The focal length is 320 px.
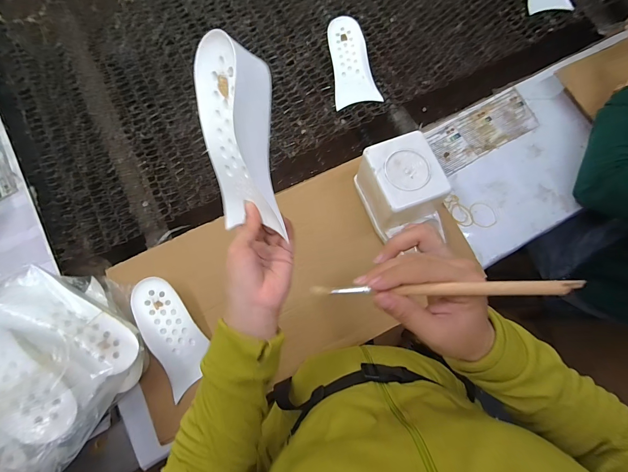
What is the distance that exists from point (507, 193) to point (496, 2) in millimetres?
476

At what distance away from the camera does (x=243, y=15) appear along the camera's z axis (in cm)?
71.6

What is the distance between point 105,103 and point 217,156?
1.739ft

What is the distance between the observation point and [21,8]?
2.354 feet

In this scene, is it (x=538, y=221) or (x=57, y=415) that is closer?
(x=57, y=415)

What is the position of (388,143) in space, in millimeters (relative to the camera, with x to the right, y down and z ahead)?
(111, -137, 477)

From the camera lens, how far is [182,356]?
487 mm

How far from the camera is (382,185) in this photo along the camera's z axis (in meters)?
0.459

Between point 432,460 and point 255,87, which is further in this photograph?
point 255,87

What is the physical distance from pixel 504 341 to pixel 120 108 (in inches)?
30.43

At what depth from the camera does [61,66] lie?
2.241 ft

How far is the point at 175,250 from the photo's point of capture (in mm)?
549

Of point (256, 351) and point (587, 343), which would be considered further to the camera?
point (587, 343)

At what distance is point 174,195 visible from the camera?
0.619 metres

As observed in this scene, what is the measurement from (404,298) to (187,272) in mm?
421

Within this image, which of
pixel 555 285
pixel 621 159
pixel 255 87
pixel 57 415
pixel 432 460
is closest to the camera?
pixel 555 285

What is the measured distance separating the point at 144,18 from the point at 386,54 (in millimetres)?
538

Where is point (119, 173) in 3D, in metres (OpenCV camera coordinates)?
(-0.383, -0.123, 0.634)

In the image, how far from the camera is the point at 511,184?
1.916ft

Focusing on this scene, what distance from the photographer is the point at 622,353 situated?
1249 mm

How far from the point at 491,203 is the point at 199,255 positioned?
0.521 meters

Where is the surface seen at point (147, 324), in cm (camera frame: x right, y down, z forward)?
(-24.6, 13.1, 47.5)

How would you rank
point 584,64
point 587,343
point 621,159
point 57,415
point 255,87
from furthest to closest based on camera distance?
point 587,343
point 584,64
point 621,159
point 57,415
point 255,87
